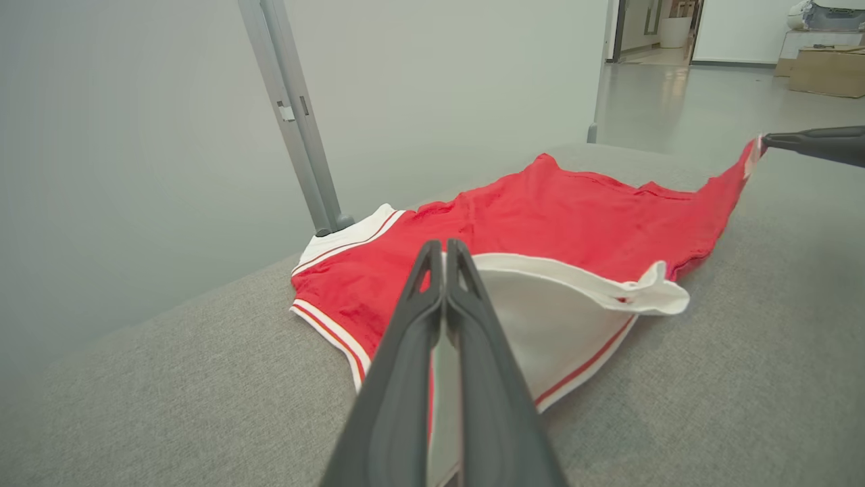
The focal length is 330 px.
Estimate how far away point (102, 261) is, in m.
0.508
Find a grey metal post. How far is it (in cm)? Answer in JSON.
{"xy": [265, 17], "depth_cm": 53.6}
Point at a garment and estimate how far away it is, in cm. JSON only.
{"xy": [584, 242], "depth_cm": 34.1}
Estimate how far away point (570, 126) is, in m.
1.103
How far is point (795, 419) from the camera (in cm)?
19.4
